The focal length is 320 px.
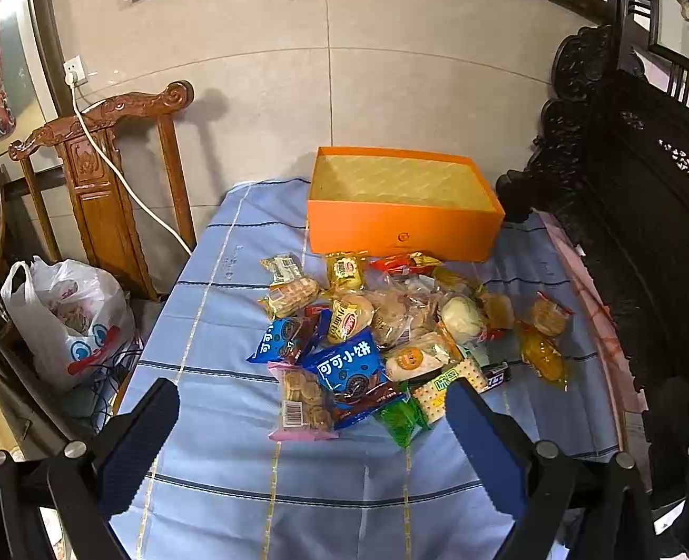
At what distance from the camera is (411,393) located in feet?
1.252

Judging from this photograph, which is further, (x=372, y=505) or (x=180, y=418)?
(x=180, y=418)

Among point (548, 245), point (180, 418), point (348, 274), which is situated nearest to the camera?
point (180, 418)

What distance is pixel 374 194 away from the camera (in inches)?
28.41

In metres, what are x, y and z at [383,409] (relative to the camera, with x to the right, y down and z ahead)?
(0.047, 0.149, 0.353)

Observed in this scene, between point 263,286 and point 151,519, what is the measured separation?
399 millimetres

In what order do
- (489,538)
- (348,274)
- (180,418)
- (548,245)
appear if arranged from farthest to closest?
(548,245)
(348,274)
(180,418)
(489,538)

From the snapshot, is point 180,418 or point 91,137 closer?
point 180,418

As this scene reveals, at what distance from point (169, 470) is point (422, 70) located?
80.1cm

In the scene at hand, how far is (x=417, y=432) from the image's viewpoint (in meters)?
0.366

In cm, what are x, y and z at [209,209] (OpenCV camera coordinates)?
(-37.5, -20.2, 83.9)

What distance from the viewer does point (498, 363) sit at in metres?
0.425

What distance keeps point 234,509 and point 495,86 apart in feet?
2.793

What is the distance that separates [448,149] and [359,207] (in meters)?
0.331

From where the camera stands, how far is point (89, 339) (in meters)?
0.547

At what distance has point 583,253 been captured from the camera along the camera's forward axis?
52.9 cm

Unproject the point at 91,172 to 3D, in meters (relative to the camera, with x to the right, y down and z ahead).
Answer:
(-0.608, -0.275, 0.581)

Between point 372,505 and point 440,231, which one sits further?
point 440,231

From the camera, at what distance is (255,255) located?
58.0 cm

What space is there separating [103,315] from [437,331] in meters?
0.704

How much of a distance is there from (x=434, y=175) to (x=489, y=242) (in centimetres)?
22.2

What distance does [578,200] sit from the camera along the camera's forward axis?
57.6 centimetres

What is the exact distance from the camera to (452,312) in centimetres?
41.2
